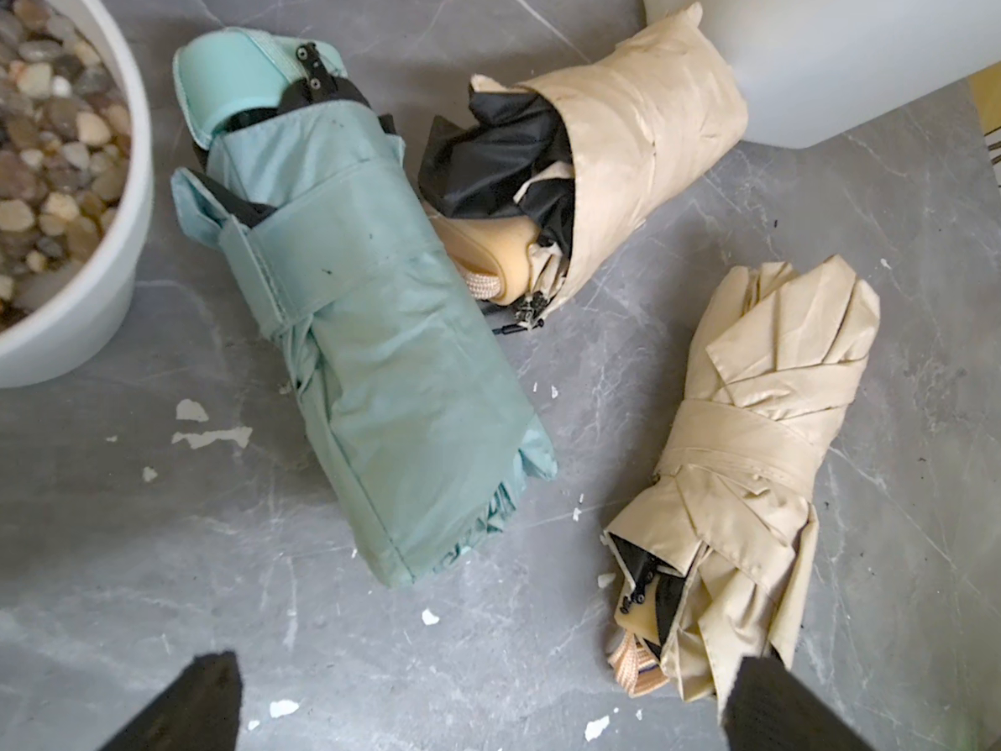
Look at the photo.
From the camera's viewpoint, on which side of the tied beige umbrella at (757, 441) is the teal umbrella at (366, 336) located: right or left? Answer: Left.
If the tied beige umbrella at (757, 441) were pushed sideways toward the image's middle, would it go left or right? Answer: Left.
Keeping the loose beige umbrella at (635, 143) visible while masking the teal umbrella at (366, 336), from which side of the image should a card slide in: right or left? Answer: Left.
